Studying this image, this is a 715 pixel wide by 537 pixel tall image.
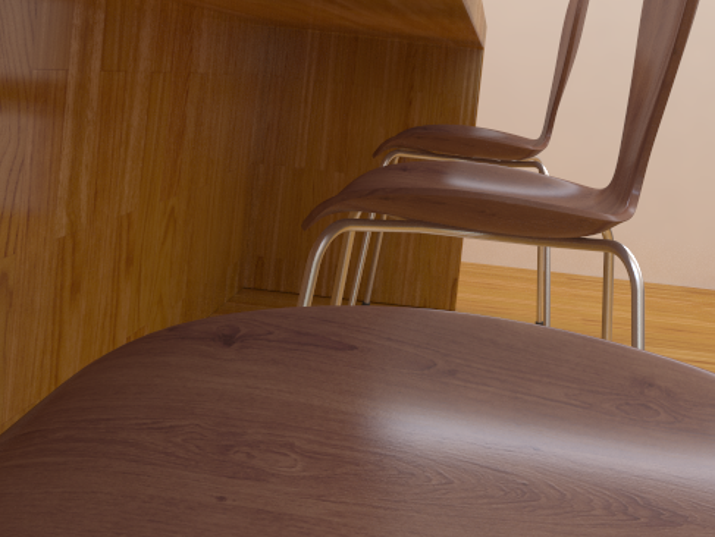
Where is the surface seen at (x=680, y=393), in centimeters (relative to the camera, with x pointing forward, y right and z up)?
(50, 12, -5)

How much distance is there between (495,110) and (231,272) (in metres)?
1.10

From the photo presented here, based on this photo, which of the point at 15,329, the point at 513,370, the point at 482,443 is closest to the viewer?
the point at 482,443

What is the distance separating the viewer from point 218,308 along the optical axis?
8.36 feet

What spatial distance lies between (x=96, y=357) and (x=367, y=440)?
135 cm

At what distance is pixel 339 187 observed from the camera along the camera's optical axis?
274 cm

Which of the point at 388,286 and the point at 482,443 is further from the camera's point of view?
the point at 388,286

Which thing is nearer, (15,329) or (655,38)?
(655,38)

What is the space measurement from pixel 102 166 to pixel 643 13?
0.71m

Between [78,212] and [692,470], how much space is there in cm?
125

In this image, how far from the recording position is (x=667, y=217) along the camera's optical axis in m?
3.43

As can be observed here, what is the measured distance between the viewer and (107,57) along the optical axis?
1.64m

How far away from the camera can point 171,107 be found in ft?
6.51

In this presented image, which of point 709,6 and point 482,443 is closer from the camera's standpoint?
point 482,443

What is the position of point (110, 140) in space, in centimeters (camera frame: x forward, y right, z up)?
(170, -32, 17)

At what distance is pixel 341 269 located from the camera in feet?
4.90

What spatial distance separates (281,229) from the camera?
9.07 feet

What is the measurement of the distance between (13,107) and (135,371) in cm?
91

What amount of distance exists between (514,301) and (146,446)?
8.39 feet

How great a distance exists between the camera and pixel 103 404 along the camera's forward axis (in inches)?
18.6

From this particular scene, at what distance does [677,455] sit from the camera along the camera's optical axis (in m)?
0.46

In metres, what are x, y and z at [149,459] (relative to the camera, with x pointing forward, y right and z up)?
(0.43, -0.07, -0.06)

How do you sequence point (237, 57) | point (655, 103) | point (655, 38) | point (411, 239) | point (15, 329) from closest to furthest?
point (655, 103)
point (655, 38)
point (15, 329)
point (237, 57)
point (411, 239)
